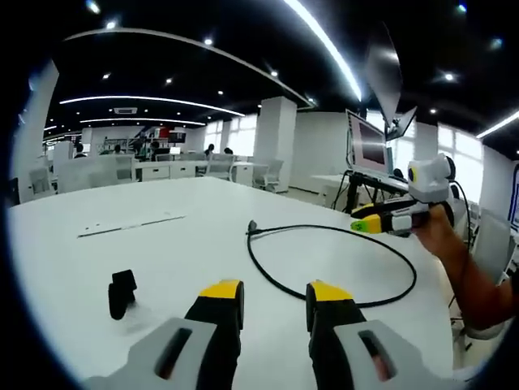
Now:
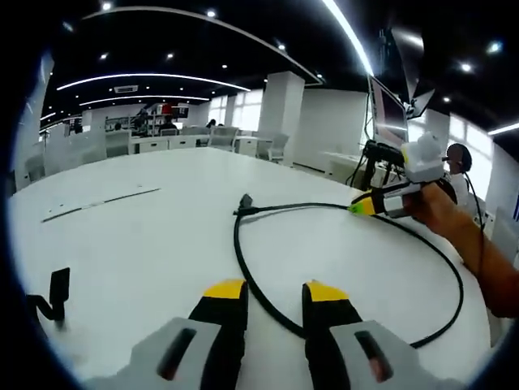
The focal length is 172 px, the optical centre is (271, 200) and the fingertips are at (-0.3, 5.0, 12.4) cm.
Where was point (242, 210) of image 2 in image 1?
[250, 232]
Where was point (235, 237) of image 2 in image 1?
[250, 248]
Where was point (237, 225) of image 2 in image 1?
[248, 242]
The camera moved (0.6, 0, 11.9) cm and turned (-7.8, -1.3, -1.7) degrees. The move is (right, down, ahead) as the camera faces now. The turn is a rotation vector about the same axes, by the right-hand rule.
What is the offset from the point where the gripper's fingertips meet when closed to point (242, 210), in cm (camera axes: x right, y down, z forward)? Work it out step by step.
Match in image 1: (250, 232)
Lens distortion: too large to triangulate
Estimated depth ≈ 22.0 cm
Right of the camera = (x - centre x) × depth / focal length = (242 - 271) × 22.0 / 172 = -3.7 cm
Down from the camera = (y - centre y) × depth / focal length = (210 - 200) × 22.0 / 172 = 1.3 cm
From the fingertips = (right, down, depth) - fingertips = (-3.7, 1.3, 22.0) - (-0.3, 5.0, 12.4) = (-3.4, -3.7, 9.6) cm
Would closing now pinch that exact spot? no
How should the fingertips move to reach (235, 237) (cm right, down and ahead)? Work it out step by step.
Match in image 1: (250, 248)
Lens distortion: small
Without the rotation = (250, 248) rotated by (7.8, 1.3, 1.7) degrees = (253, 223)
Disparity in x = 253 - 235 = 18 px
Pixels from centre = 253 - 271 = -18 px
Depth = (focal length × move right - pixels from centre × move ahead) / disparity = (172 × 0.6 - (-18) × 11.9) / 18 = (103.2 - (-214.2)) / 18 = 317.4 / 18 = 17.6 cm
Right of the camera ≈ -3.8 cm
Down from the camera ≈ 3.9 cm
From the fingertips = (right, down, depth) - fingertips = (-3.8, 3.9, 17.6) - (-0.3, 5.0, 12.4) = (-3.5, -1.1, 5.2) cm
Would closing now pinch that exact spot? no
